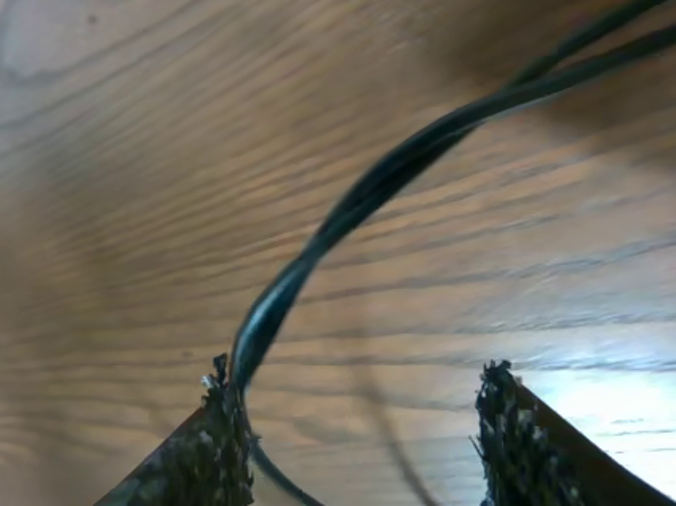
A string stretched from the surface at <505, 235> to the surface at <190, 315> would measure 16.1cm.
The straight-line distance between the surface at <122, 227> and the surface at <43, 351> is 13.0cm.
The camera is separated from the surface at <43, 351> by 34.4cm.
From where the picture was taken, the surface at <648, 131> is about 14.3cm away.
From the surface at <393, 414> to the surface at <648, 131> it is 13.4cm.
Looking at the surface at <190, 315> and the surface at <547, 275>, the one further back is the surface at <190, 315>.
